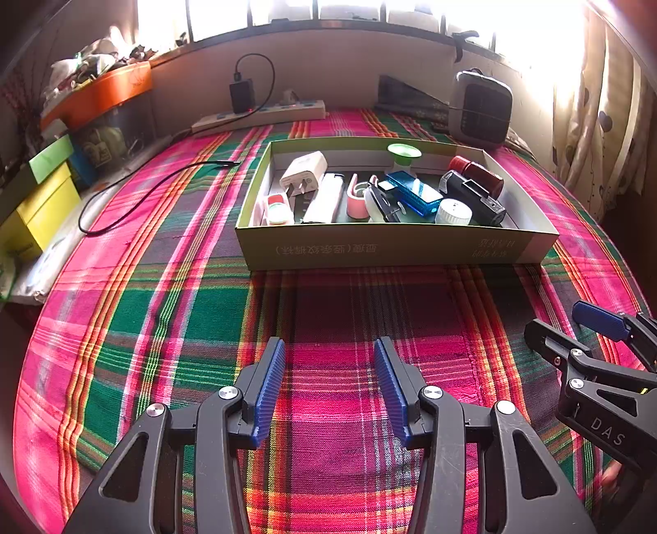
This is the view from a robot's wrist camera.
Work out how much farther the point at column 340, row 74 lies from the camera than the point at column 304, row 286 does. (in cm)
25.4 cm.

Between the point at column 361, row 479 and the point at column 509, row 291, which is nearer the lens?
The point at column 361, row 479.

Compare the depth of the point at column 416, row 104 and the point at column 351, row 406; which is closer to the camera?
The point at column 351, row 406.

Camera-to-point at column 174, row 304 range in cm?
14.7 cm.

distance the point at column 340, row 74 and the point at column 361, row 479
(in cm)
61.5 cm.

